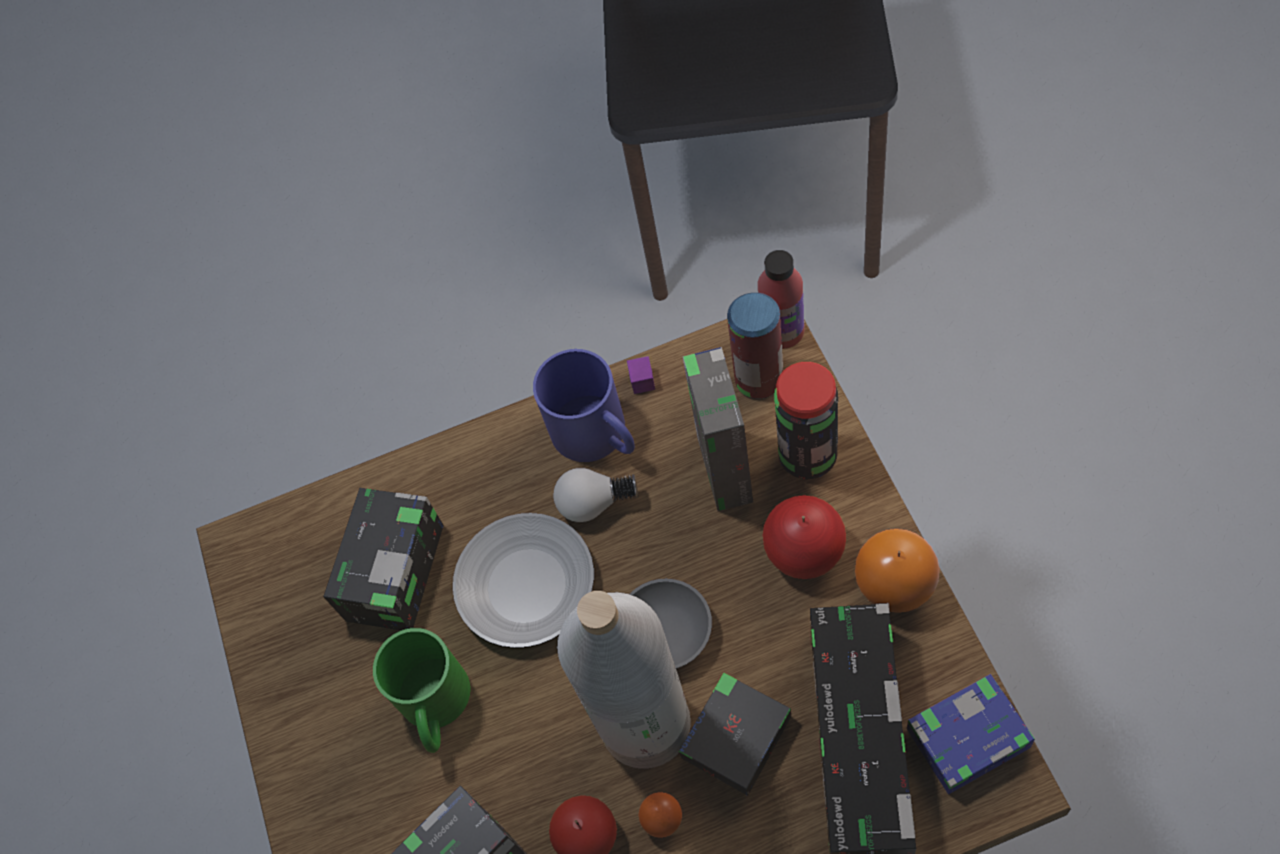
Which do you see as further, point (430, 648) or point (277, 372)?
point (277, 372)

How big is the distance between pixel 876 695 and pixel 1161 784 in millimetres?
931

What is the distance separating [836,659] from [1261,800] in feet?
3.330

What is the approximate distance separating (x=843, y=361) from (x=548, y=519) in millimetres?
1056

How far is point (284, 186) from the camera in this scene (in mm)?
2665

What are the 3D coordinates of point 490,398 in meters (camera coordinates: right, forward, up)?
(-0.264, 2.371, 0.050)

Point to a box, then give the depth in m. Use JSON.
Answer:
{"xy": [384, 559], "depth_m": 1.333}

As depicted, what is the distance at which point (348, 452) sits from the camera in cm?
235.5

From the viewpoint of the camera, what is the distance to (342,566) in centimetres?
133.5

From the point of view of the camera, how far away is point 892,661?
1.224m

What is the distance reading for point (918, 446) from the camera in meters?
2.224

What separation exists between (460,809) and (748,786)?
0.911 feet

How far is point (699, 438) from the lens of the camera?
1381 mm

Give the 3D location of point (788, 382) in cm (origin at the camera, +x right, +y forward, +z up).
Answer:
(14.2, 128.6, 4.3)

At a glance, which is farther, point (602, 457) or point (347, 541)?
point (602, 457)

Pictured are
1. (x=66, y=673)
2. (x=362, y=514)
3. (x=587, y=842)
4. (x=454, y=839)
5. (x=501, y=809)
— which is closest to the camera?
(x=454, y=839)

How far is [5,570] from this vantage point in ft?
7.636

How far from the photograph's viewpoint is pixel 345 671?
135.8cm

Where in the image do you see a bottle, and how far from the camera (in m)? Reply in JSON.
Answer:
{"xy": [625, 678], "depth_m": 1.062}
